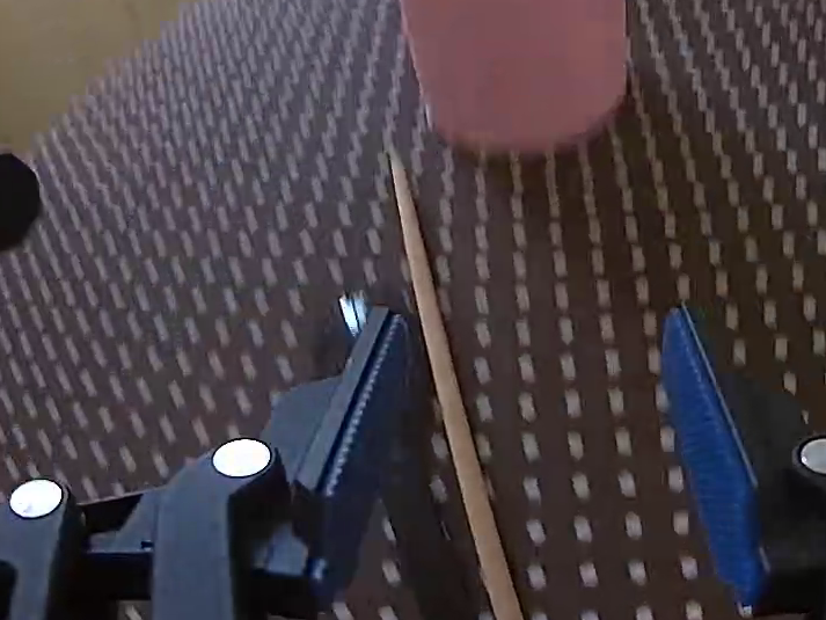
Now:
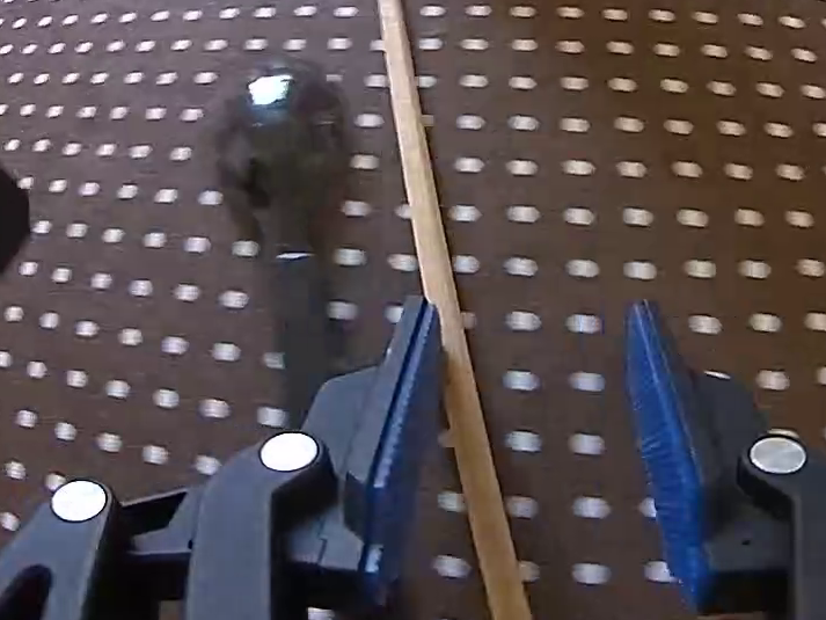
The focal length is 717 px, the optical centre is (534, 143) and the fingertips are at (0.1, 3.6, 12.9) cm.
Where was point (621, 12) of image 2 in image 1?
[636, 232]
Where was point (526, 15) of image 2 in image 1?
[550, 244]
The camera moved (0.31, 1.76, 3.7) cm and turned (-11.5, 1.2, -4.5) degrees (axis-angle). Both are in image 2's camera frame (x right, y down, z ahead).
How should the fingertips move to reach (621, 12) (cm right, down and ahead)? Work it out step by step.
In image 1: (636, 232)
Lens distortion: small
Corrected for the turn = (636, 232) rotated by (11.5, -1.2, 4.5) degrees = (619, 95)
Disparity in y = 95 - 12 = 83 px
Pixels from centre = 95 - 143 = -48 px
Depth = (focal length * move down - pixels from centre * move ahead) / disparity = (717 * 1.76 - (-48) * 3.7) / 83 = (1261.92 - (-177.6)) / 83 = 1439.52 / 83 = 17.3 cm
Right of the camera = (x - centre x) * depth / focal length = (621 - 534) * 17.3 / 717 = 2.1 cm
Down from the camera = (y - centre y) * depth / focal length = (12 - 143) * 17.3 / 717 = -3.2 cm
From the fingertips = (right, down, depth) - fingertips = (2.1, -3.2, 17.3) - (0.1, 3.6, 12.9) = (2.0, -6.8, 4.4) cm
Would the fingertips close on that exact spot? no
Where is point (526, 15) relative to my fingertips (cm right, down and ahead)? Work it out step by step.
In image 1: (550, 244)
Lens distortion: small
Corrected for the turn = (550, 244) rotated by (11.5, -1.2, 4.5) degrees = (533, 100)
Disparity in y = 100 - 15 = 85 px
Pixels from centre = 100 - 143 = -43 px
Depth = (focal length * move down - pixels from centre * move ahead) / disparity = (717 * 1.76 - (-43) * 3.7) / 85 = (1261.92 - (-159.1)) / 85 = 1421.02 / 85 = 16.7 cm
Right of the camera = (x - centre x) * depth / focal length = (526 - 534) * 16.7 / 717 = -0.2 cm
Down from the camera = (y - centre y) * depth / focal length = (15 - 143) * 16.7 / 717 = -3.0 cm
From the fingertips = (right, down, depth) - fingertips = (-0.2, -3.0, 16.7) - (0.1, 3.6, 12.9) = (-0.3, -6.6, 3.8) cm
Would the fingertips close on that exact spot? no
